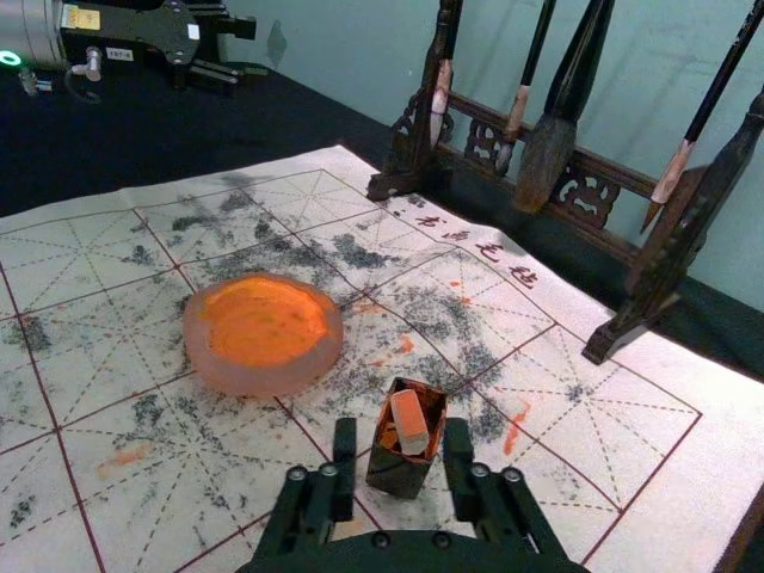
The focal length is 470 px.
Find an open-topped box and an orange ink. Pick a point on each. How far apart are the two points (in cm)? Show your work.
Open-topped box: pixel (396, 474), depth ≈ 20.5 cm
Orange ink: pixel (269, 316), depth ≈ 29.2 cm
Difference in the image plane ≈ 9.9 cm
Depth difference = 29.2 − 20.5 = 8.7 cm
Straight-line distance = √(difference in the image plane² + depth difference²) = √(9.9² + 8.7²) = 13.2 cm
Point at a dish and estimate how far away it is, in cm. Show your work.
Position in the image: (257, 381)
Edges: (184, 335), (343, 335)
Size in pixels = 343 − 184 = 159 px
Real size ≈ 9.2 cm
Distance from the camera = focal length × real size / size in pixels = 470 × 9.2 / 159 = 27.2 cm
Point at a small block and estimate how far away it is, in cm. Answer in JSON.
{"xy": [412, 421], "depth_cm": 19.3}
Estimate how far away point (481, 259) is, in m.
0.379
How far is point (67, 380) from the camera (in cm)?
25.2
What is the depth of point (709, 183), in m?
0.263
